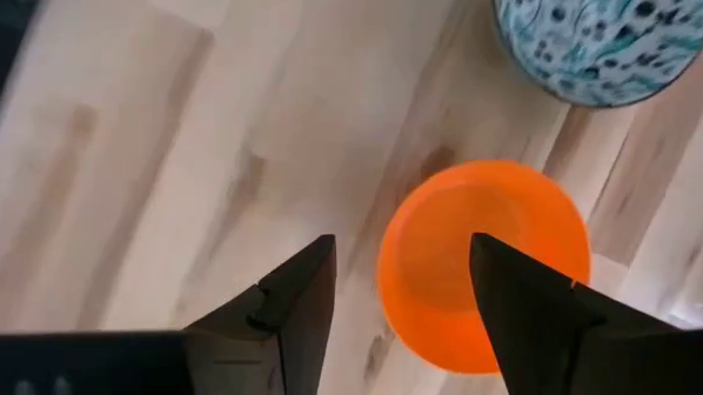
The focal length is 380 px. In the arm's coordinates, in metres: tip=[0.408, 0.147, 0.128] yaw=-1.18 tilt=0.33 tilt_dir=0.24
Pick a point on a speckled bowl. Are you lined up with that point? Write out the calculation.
Speckled bowl: pixel (606, 29)
Spot straight below the gripper: (375, 207)
Offset right in the image: about 0.141 m
Offset up in the image: about 0.111 m
Image right, in the arm's axes = (cos(yaw), sin(yaw)) = (cos(-1.18), sin(-1.18)) = (0.381, -0.925)
Image up, in the arm's axes = (-sin(yaw), cos(yaw)) = (0.925, 0.381)
Move = offset right * image right + offset up * image up = 0.141 * (0.381, -0.925) + 0.111 * (0.925, 0.381) = (0.156, -0.088) m
Goal = tip + move = (0.408, 0.147) + (0.156, -0.088) = (0.564, 0.059) m
Distance to move = sqrt(0.156^2 + (-0.088)^2) = 0.179 m
Lined up (within 0.02 m)? 0.179 >= 0.02, so no
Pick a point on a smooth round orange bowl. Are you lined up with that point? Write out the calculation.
Smooth round orange bowl: pixel (490, 196)
Spot straight below the gripper: (375, 207)
Offset right in the image: about 0.072 m
Offset up in the image: about 0.007 m
Image right, in the arm's axes = (cos(yaw), sin(yaw)) = (cos(-1.18), sin(-1.18)) = (0.381, -0.925)
Image up, in the arm's axes = (-sin(yaw), cos(yaw)) = (0.925, 0.381)
Move = offset right * image right + offset up * image up = 0.072 * (0.381, -0.925) + 0.007 * (0.925, 0.381) = (0.034, -0.064) m
Goal = tip + move = (0.408, 0.147) + (0.034, -0.064) = (0.442, 0.083) m
Distance to move = sqrt(0.034^2 + (-0.064)^2) = 0.072 m
Lined up (within 0.02 m)? 0.072 >= 0.02, so no
